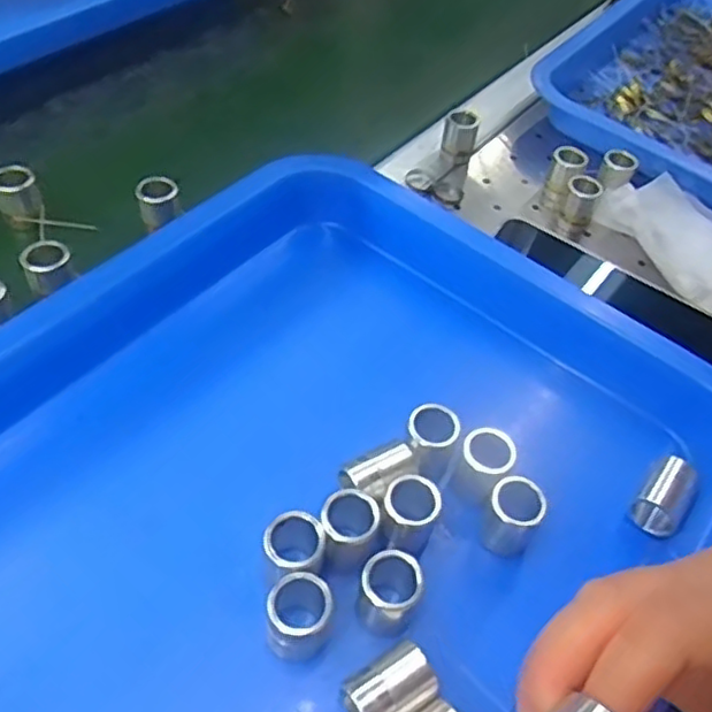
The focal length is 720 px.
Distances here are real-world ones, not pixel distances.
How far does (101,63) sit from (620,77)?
420 millimetres

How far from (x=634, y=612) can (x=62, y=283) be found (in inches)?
12.92

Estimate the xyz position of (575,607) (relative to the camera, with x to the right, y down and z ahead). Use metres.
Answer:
(0.061, 0.070, 0.198)

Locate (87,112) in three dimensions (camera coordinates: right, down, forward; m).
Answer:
(-0.193, -0.176, 0.531)

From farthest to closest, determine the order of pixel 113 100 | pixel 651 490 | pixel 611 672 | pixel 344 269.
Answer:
pixel 113 100, pixel 344 269, pixel 651 490, pixel 611 672

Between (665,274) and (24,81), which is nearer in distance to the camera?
(665,274)

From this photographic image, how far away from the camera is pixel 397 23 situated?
79.4 centimetres

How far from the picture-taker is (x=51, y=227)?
43.7cm

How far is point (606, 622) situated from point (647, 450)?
18.7 cm

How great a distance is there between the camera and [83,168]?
0.48m

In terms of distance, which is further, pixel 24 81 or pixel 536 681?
pixel 24 81

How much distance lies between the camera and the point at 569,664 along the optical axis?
0.19m

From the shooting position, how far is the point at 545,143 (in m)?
0.55

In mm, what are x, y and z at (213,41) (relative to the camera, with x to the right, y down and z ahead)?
(-121, -268, 621)

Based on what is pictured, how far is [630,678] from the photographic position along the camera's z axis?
0.17 meters

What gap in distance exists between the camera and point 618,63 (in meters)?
0.60

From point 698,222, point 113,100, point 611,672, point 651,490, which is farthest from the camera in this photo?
point 113,100

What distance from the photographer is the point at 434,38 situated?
799 millimetres

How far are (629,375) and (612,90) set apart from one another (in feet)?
1.03

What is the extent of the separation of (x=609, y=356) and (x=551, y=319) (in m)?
0.04

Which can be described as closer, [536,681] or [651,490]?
[536,681]

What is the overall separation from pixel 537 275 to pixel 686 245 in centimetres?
15.0

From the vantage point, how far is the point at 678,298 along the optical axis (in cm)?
44.4
